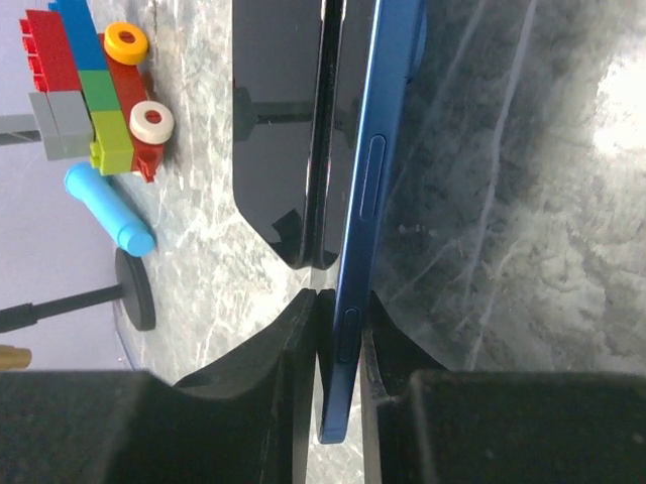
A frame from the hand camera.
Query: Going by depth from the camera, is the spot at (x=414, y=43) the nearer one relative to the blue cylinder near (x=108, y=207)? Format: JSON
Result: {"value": true}
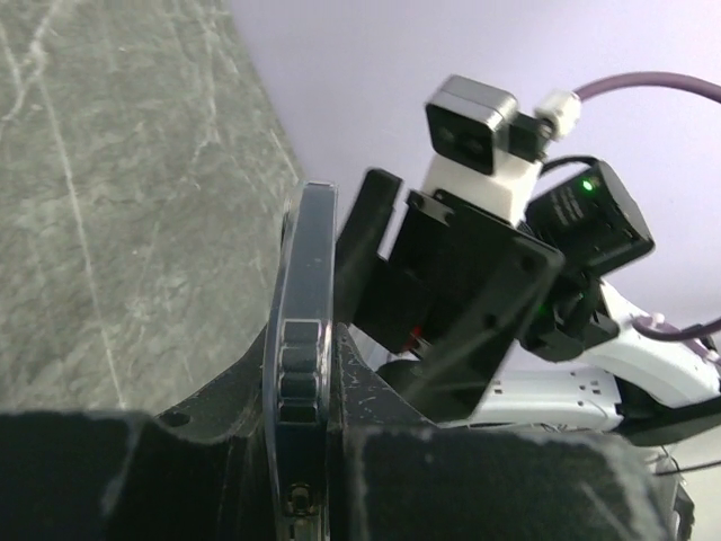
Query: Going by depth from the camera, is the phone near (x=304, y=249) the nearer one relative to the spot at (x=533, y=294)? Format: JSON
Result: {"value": true}
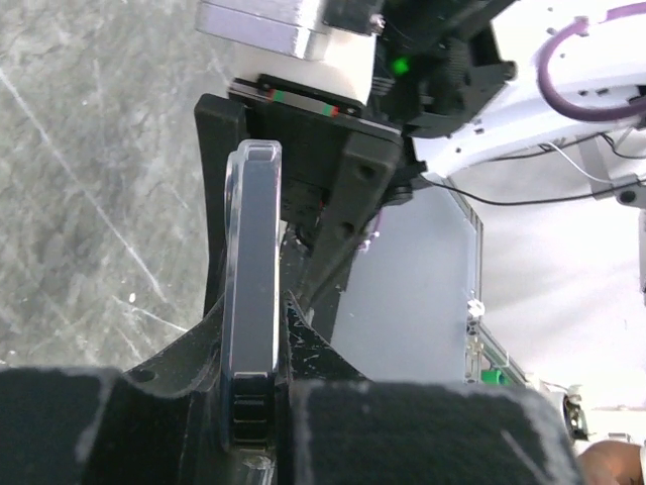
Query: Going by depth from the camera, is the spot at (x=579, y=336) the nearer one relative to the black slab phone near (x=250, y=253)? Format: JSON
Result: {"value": false}
